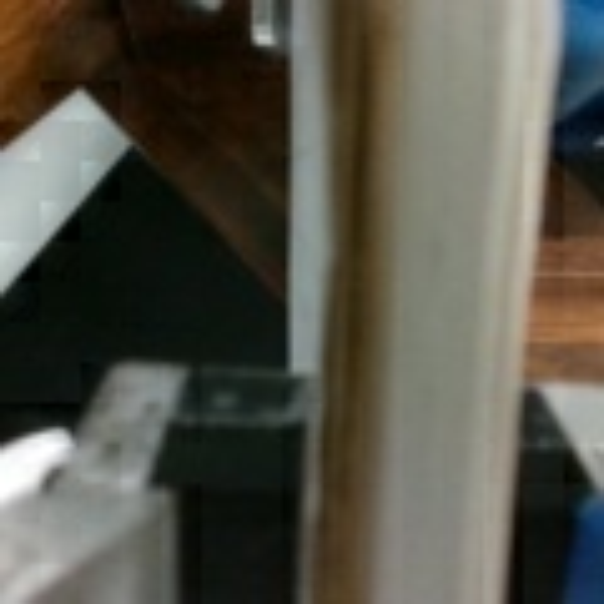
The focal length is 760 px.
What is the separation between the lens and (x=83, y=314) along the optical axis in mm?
634

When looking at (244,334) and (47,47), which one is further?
(244,334)

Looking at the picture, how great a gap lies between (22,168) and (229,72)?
0.466ft

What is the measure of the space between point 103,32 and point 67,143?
11.2 centimetres

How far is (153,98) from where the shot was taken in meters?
0.391

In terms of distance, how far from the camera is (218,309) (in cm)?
63.8

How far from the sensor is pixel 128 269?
627 millimetres

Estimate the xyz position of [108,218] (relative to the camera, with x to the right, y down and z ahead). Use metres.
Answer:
(-0.173, -0.085, 0.607)

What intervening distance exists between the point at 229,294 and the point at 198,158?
0.254 metres

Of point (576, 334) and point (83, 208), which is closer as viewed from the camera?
point (576, 334)

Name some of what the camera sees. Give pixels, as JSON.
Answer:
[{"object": "notebook", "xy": [420, 314]}]

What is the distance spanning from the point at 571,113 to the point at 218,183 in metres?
0.174

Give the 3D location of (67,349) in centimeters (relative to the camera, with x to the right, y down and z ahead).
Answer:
(-21.6, 2.0, 64.1)

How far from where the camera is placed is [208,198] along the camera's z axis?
389mm

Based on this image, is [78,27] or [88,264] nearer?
[78,27]

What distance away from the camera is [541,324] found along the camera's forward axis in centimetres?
33.7

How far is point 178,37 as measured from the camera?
0.369 m

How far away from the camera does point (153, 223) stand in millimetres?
617
